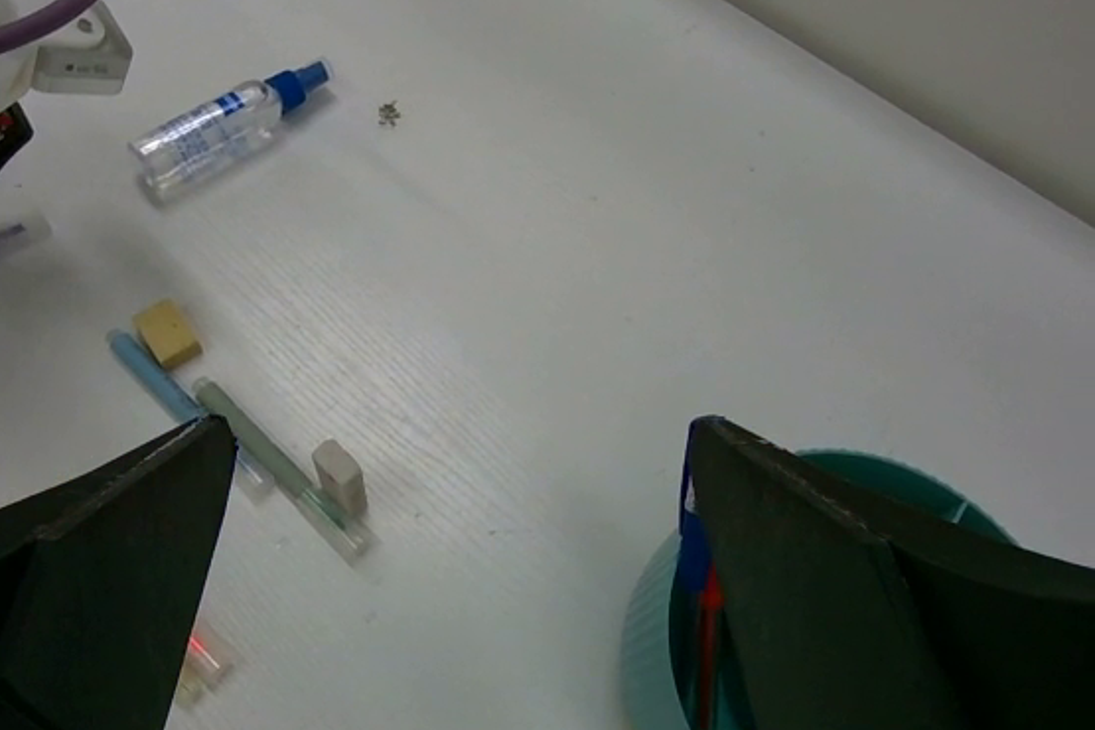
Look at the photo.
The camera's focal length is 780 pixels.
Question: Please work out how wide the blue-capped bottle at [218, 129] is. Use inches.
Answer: 1.5 inches.

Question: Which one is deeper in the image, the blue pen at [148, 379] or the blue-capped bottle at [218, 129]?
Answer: The blue-capped bottle.

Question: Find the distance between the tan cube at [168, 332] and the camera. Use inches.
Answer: 15.6 inches.

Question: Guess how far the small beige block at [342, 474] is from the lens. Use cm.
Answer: 32.4 centimeters.

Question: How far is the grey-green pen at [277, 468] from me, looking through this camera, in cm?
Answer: 36.9 centimeters.

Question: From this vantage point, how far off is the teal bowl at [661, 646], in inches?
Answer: 10.4 inches.

